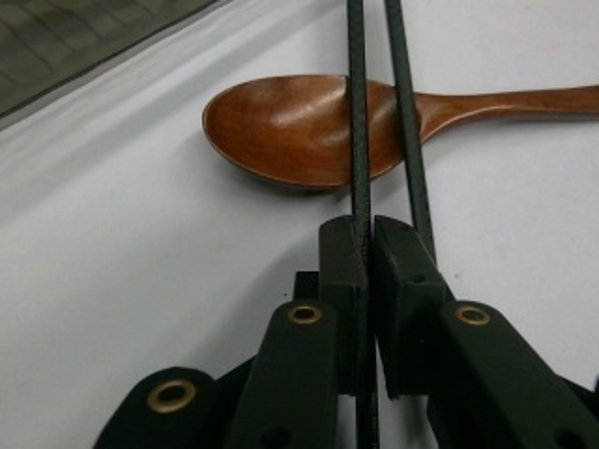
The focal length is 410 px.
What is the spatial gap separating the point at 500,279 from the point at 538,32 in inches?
4.62

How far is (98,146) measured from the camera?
13.6cm

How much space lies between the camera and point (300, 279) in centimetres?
8.7

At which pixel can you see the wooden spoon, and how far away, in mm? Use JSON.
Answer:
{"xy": [306, 131], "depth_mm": 122}

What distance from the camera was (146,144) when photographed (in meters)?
0.137

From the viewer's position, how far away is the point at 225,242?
0.122 m

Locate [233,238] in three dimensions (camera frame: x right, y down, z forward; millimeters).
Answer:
(-19, 4, 122)

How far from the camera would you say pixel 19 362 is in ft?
0.351

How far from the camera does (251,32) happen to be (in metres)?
0.161

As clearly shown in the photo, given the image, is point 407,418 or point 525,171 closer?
point 407,418

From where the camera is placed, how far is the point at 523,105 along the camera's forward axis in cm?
13.5

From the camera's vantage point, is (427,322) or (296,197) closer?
(427,322)

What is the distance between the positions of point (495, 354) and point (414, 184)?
55 mm

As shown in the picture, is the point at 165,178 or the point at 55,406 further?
the point at 165,178

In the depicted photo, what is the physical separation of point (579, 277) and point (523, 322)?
2.5 cm

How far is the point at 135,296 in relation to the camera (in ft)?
0.376

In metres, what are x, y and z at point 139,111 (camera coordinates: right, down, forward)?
(-0.055, -0.039, 0.143)

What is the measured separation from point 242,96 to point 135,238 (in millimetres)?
52
